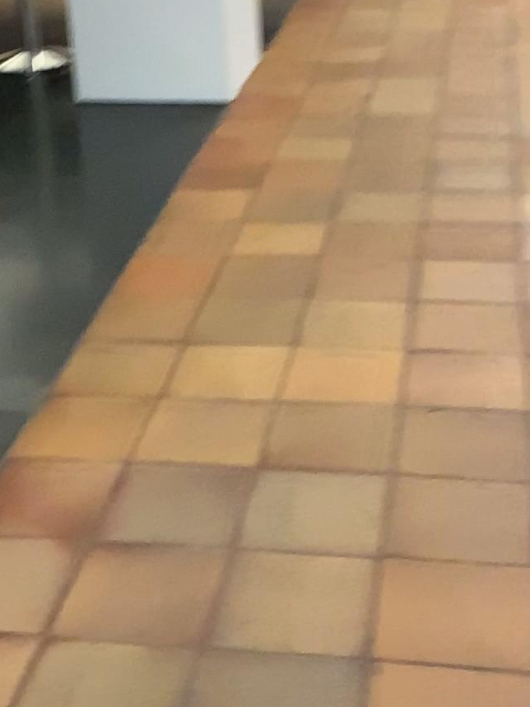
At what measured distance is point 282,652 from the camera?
199 cm

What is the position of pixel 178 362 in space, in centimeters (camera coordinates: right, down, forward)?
(-18, 2, 282)

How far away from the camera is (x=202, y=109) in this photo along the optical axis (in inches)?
175

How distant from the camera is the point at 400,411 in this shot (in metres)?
2.59

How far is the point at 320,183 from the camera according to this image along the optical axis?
3.72m

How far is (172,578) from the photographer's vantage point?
2.16 m

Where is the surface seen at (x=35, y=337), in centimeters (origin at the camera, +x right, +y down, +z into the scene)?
(-51, -4, 296)

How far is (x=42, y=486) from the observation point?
243 cm

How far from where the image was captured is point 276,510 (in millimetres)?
2324

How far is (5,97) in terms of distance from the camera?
4.68 meters

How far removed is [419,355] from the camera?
278cm

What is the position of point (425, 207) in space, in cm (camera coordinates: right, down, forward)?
(43, -39, 351)
